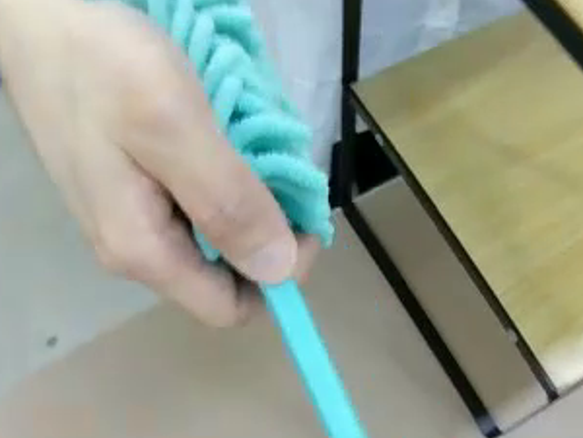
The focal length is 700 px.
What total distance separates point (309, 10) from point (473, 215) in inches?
10.51

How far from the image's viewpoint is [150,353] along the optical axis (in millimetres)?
501

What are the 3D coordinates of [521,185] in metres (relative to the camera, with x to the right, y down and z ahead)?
(0.120, -0.019, 0.358)

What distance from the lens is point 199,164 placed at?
0.638 feet

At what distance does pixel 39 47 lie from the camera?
20.7cm

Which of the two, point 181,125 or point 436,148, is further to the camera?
point 436,148

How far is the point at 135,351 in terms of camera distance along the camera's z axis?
19.76 inches

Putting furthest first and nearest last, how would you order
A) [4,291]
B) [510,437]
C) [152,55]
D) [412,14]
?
[4,291], [412,14], [510,437], [152,55]

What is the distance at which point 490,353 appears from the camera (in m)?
0.484

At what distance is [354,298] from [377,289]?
1.9 centimetres

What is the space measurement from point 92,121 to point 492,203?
22.4 centimetres

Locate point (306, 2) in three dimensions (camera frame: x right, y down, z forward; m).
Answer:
(0.010, -0.172, 0.545)

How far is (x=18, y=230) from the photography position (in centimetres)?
155.9

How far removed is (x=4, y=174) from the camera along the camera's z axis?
1624 millimetres

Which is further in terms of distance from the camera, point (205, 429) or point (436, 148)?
point (205, 429)

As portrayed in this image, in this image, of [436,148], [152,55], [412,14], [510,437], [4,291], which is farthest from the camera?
[4,291]

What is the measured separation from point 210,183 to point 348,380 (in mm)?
318

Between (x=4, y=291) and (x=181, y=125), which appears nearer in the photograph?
(x=181, y=125)

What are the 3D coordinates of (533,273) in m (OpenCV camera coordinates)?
(0.120, 0.025, 0.338)

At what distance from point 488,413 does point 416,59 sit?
24.4 centimetres

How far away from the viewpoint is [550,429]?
45.6 cm

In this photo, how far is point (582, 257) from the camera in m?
0.340

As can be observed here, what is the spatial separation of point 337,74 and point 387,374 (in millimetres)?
251
